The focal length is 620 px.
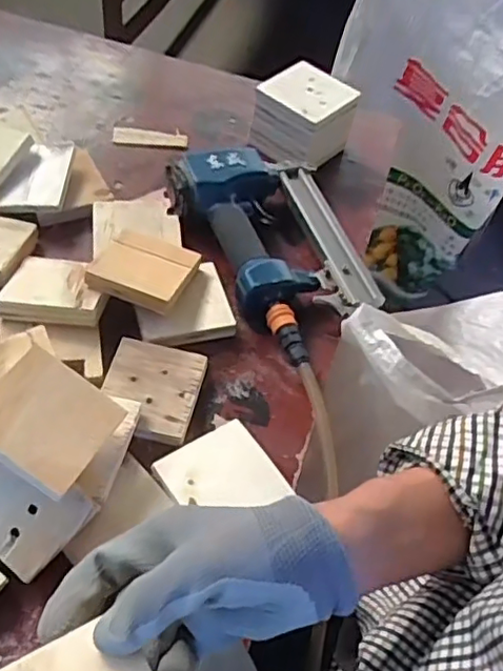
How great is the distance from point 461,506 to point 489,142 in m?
0.833

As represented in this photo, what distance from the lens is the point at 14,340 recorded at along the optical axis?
51.9cm

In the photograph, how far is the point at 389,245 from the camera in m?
1.304

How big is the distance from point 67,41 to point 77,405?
602 mm

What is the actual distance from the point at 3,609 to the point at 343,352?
0.402 metres

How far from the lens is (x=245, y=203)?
67.9cm

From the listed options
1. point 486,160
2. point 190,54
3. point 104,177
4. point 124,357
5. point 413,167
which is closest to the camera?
point 124,357

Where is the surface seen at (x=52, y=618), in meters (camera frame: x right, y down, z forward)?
(-0.104, 0.147, 0.306)

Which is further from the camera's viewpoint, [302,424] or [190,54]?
[190,54]

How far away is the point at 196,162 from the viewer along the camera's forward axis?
2.211 feet

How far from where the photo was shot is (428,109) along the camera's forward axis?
1.113m

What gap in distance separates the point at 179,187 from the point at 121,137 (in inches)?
6.10

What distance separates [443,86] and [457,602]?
896 millimetres

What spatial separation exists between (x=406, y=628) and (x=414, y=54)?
0.935m

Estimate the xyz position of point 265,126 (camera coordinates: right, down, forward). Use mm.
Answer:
(16, -239, 761)

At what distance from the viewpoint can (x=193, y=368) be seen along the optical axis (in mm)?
568

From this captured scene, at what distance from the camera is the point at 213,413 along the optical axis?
0.563 m

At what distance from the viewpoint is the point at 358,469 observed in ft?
2.583

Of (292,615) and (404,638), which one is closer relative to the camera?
(292,615)

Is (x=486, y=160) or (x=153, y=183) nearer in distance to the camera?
(x=153, y=183)

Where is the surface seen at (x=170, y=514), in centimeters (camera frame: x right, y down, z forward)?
(-4.4, 9.8, 32.9)

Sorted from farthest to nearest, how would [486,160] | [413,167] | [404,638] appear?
[413,167] > [486,160] > [404,638]

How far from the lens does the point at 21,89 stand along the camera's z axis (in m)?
0.796
